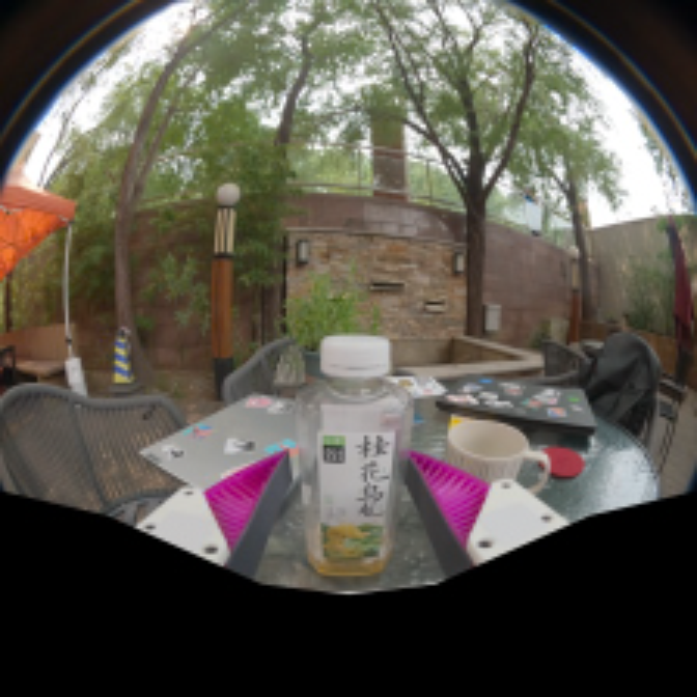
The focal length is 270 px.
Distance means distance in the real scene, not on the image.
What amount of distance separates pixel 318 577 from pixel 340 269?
3.55 m

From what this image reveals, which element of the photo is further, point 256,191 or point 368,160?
point 368,160

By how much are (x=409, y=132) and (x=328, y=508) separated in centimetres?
478.4

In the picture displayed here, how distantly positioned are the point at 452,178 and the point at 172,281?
4175mm

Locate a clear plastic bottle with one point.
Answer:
(356, 462)

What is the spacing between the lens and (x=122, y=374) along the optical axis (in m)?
2.02

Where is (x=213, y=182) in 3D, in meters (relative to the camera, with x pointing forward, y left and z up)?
(2.313, 1.525, 1.835)

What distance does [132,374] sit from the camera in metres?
2.18

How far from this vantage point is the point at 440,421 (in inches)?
19.20

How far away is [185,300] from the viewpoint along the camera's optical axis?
8.712 ft

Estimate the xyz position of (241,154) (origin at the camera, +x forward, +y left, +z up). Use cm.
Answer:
(227.5, 122.3, 216.4)

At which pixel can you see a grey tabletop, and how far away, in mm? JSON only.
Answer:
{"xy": [284, 539], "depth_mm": 209}

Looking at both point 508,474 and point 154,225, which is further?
point 154,225

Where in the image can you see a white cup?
[499,455]

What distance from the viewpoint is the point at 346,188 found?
3.26 meters

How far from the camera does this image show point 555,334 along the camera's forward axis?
4.42 metres

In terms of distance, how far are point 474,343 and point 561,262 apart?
347.7 cm

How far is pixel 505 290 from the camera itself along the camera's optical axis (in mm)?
4051

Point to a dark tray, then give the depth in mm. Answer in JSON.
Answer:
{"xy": [524, 402], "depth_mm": 486}

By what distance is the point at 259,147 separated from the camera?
7.601 ft

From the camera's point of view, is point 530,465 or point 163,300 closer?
point 530,465
